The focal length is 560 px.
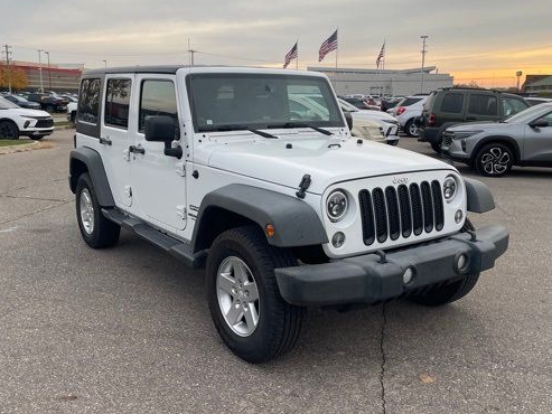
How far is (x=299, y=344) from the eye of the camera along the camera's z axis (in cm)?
391

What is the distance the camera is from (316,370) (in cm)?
356

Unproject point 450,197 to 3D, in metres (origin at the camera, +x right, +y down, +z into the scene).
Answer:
(1.23, -0.07, 3.95)

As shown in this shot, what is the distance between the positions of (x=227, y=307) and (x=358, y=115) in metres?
11.6

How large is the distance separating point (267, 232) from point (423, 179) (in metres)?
1.20

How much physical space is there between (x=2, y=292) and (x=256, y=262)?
2.80 meters

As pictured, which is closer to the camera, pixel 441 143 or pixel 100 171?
pixel 100 171

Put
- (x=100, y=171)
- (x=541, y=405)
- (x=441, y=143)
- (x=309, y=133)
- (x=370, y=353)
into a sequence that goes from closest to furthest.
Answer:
1. (x=541, y=405)
2. (x=370, y=353)
3. (x=309, y=133)
4. (x=100, y=171)
5. (x=441, y=143)

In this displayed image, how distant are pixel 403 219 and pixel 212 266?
51.7 inches

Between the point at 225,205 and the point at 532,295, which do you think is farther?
the point at 532,295

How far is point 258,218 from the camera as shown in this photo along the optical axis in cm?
327

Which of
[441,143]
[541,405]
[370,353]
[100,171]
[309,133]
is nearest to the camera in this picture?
[541,405]

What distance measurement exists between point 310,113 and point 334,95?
0.45m

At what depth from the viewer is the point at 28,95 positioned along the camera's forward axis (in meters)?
39.1

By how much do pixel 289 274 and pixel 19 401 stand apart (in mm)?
1704

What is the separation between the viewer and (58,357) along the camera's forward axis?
12.1ft

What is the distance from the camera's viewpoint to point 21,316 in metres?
4.36

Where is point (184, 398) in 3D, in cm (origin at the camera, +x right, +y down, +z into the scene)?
(-53, 111, 321)

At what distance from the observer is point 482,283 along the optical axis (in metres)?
5.19

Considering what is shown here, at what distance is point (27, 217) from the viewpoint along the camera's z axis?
7.83 metres

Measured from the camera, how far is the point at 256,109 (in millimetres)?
4587

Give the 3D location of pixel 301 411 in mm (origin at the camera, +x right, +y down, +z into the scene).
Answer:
(143, 1139, 3118)

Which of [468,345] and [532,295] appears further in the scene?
[532,295]
